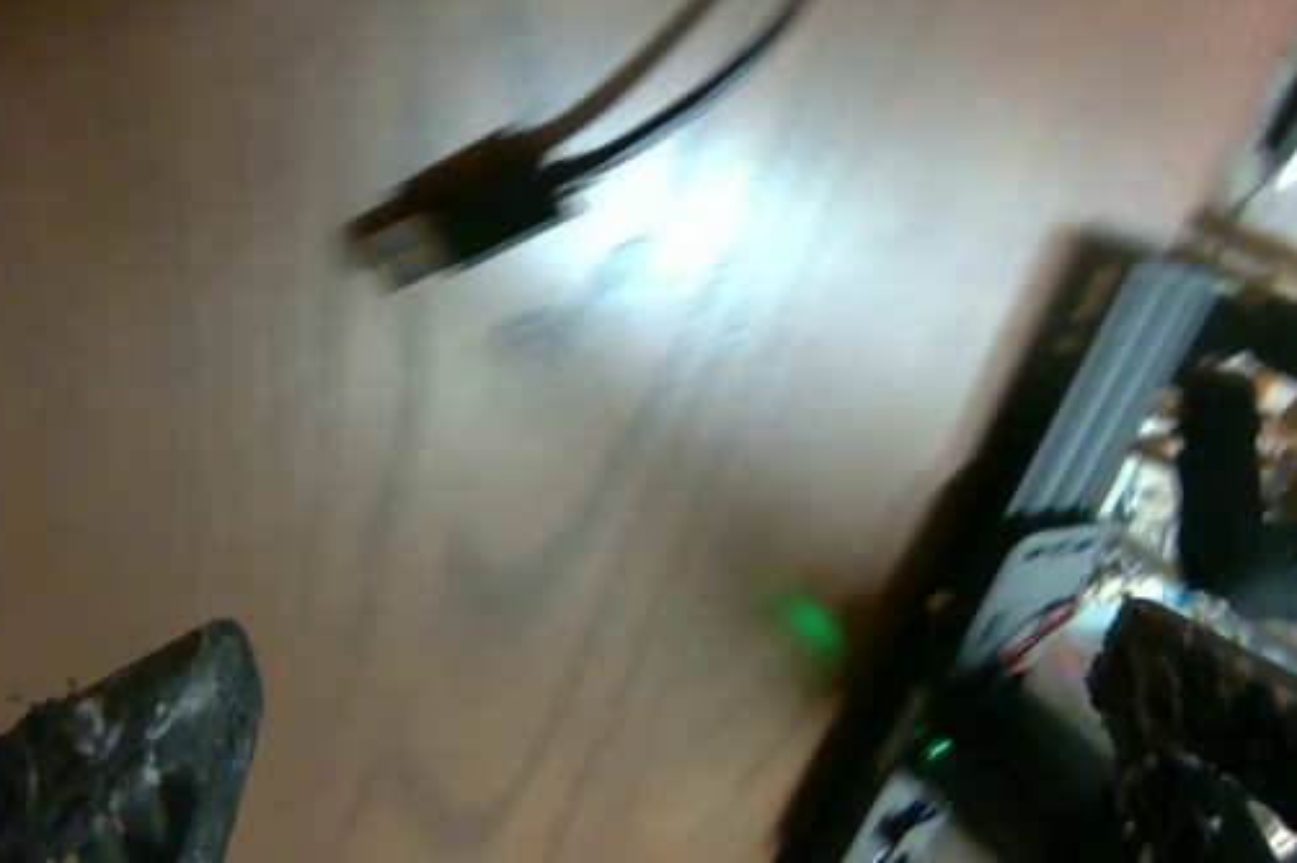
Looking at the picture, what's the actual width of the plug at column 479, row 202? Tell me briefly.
To fit around the plug at column 479, row 202, the fingers should spread 2.0cm.
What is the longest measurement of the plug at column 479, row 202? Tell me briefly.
The overall length of the plug at column 479, row 202 works out to 4.1cm.
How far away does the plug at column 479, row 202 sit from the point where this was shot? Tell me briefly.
The distance from the camera to the plug at column 479, row 202 is 16.6cm.
